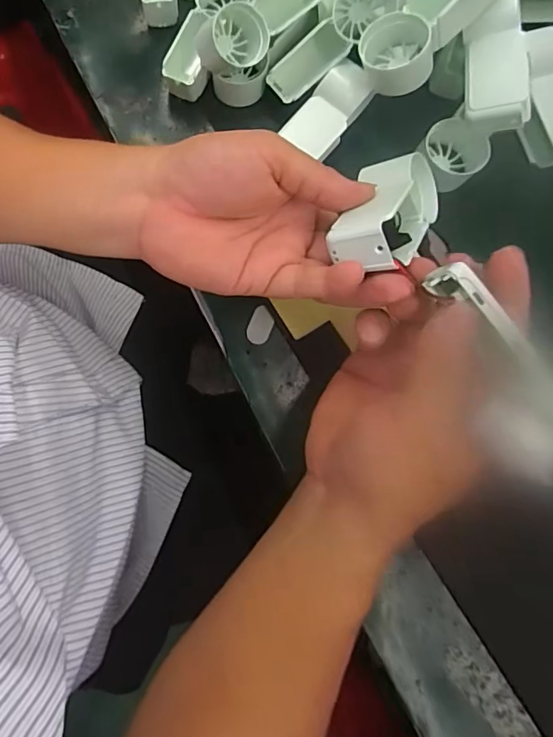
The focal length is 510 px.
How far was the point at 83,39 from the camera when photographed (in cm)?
33.5

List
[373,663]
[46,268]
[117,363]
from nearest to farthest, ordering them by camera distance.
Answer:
1. [117,363]
2. [46,268]
3. [373,663]

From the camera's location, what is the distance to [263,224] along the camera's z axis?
260 mm

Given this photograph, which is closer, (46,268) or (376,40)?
(376,40)

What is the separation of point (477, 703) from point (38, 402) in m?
0.29

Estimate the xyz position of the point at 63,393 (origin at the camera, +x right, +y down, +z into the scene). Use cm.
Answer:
(-13.8, 1.4, 32.0)

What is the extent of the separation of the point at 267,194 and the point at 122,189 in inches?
2.88

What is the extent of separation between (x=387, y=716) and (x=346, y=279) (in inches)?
38.55

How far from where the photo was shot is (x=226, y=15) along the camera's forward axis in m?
0.29

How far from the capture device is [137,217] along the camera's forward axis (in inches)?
9.14

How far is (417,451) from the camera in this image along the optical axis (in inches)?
9.68

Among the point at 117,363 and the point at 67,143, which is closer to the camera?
the point at 67,143

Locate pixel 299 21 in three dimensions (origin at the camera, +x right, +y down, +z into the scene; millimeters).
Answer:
(17, -234, 303)

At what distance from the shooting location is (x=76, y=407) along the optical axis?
328mm

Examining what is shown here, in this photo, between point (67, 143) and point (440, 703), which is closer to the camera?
point (67, 143)

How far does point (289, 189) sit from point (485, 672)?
0.914ft

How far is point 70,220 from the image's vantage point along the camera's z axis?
0.25 meters

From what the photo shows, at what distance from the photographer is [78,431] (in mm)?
329

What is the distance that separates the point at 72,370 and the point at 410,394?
0.692ft

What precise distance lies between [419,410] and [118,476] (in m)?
0.21

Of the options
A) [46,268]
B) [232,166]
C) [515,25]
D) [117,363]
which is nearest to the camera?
[232,166]

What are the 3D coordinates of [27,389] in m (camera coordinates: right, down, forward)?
(-0.155, 0.011, 0.302)

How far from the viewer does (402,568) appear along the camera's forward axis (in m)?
0.34
